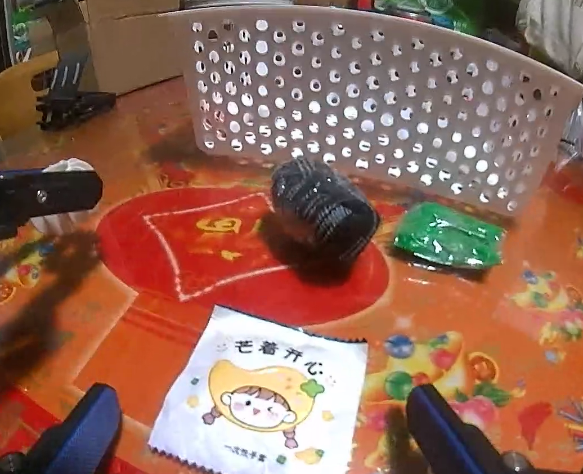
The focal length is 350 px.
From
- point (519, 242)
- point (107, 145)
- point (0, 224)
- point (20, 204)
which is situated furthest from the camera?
point (107, 145)

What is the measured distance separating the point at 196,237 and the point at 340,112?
0.119m

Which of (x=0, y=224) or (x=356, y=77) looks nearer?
(x=0, y=224)

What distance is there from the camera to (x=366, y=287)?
16.9 centimetres

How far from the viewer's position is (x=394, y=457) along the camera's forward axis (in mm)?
100

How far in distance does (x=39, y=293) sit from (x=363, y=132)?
0.217 meters

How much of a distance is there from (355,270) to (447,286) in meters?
0.052

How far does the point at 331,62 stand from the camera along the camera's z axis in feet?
0.622

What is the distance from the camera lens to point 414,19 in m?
0.558

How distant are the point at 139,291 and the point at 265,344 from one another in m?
0.074

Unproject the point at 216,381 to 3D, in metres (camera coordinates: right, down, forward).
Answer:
(-0.026, 0.049, 0.109)

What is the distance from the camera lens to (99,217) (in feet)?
0.683

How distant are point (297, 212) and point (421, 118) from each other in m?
0.107

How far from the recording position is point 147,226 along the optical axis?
0.201 meters

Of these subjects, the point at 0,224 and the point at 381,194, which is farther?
the point at 381,194

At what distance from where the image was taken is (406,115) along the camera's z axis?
20.0 cm

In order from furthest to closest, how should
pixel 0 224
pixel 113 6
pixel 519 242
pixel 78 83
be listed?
1. pixel 113 6
2. pixel 78 83
3. pixel 519 242
4. pixel 0 224

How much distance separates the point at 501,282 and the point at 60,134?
0.482 m

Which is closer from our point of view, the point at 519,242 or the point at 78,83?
the point at 519,242

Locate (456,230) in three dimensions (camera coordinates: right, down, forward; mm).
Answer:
(98, -6, 189)

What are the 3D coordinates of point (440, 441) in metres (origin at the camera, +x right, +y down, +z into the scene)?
(0.044, 0.055, 0.078)

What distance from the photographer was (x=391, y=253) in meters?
0.192

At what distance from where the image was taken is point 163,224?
7.99 inches
